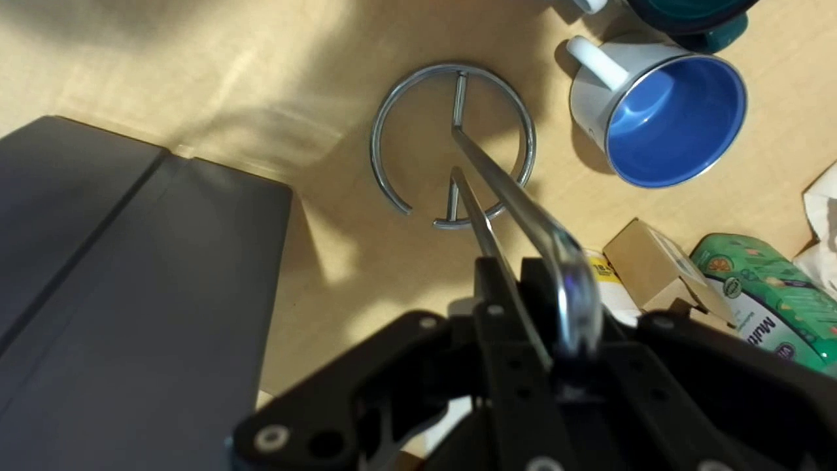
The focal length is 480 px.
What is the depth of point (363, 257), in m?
0.477
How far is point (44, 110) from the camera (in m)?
0.368
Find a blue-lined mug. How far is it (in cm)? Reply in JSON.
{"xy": [658, 95], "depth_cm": 39.5}
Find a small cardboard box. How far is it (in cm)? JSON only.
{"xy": [667, 285], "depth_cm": 41.3}
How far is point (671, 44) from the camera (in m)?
0.336
